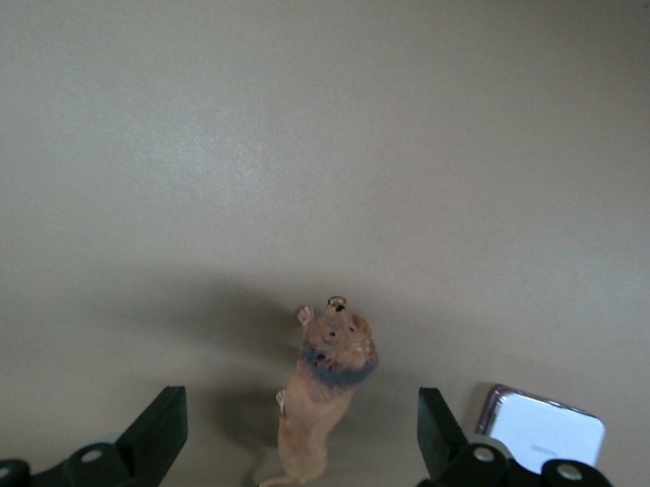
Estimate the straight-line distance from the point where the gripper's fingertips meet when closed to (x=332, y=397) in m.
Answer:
0.019

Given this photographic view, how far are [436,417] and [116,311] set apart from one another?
0.178 metres

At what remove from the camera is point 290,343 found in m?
0.233

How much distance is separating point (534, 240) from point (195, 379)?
22.7cm

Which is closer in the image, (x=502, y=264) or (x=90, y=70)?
(x=90, y=70)

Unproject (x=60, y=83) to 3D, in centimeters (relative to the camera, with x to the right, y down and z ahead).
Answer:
(-14.1, -8.7, 20.5)

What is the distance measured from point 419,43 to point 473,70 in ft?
0.124

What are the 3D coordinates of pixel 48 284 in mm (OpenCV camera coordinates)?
(-151, 20, 210)

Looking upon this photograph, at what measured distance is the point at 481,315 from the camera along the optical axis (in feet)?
0.826

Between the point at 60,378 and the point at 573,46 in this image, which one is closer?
the point at 60,378

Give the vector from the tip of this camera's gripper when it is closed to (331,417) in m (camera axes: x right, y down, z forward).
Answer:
(0.012, 0.018, 0.022)

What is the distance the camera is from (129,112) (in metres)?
0.212

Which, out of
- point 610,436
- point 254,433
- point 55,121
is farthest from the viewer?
point 610,436

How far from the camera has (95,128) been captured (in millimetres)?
209

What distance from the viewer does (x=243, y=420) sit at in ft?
0.756

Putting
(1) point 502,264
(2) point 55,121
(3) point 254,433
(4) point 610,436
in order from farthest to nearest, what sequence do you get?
1. (4) point 610,436
2. (1) point 502,264
3. (3) point 254,433
4. (2) point 55,121

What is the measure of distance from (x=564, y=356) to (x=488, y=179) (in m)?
0.132

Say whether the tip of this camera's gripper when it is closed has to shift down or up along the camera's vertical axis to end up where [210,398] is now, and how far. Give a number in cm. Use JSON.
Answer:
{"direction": "down", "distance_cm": 2.5}

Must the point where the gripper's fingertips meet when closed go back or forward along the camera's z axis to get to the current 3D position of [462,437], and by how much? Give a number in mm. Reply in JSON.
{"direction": "back", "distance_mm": 49}

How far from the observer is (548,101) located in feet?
0.822

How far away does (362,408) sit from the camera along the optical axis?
0.242 metres

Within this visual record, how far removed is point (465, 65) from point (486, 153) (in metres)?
0.056

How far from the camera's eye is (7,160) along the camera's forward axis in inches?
8.01

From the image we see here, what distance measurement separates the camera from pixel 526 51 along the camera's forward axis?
24.6cm

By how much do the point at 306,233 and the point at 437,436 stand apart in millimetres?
136

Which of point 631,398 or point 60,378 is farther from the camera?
point 631,398

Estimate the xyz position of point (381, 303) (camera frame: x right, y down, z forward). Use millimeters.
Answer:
(32, 34, 241)
